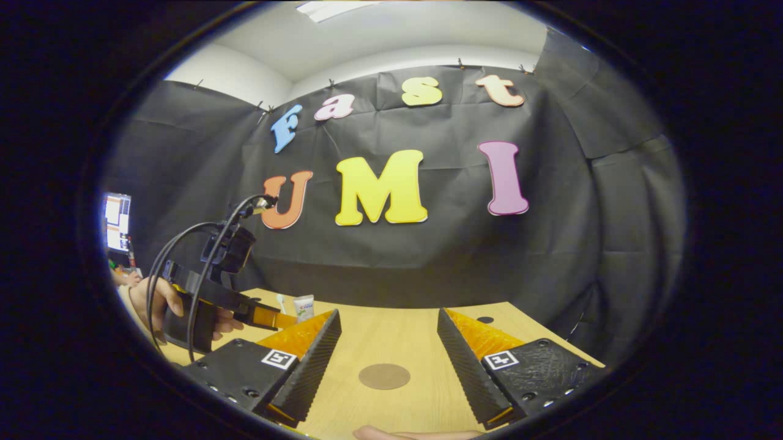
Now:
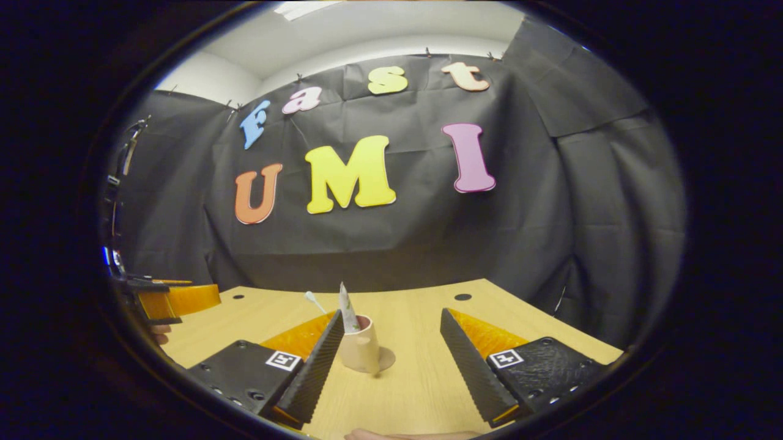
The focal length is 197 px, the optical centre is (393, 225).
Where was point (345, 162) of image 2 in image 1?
[377, 175]
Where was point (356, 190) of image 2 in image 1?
[387, 205]
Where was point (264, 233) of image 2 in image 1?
[289, 239]
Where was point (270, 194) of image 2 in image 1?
[298, 200]
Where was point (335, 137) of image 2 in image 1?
[368, 148]
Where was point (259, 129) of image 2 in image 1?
[290, 134]
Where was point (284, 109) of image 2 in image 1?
[316, 115]
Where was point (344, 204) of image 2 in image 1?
[373, 218]
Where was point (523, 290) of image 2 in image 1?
[543, 315]
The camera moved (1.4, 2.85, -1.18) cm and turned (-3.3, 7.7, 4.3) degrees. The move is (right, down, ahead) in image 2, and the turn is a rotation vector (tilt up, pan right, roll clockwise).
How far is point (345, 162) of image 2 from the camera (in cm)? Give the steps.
Match in image 1: (377, 175)
Lens distortion: too large to triangulate
Depth by eye ≈ 71.7 cm
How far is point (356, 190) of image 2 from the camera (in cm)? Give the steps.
Match in image 1: (387, 205)
Lens distortion: small
Corrected for the turn = (387, 205) rotated by (3.3, -7.7, -4.3) degrees = (358, 195)
Disparity in y = 195 − 190 = 5 px, too small to triangulate
Depth by eye ≈ 69.6 cm
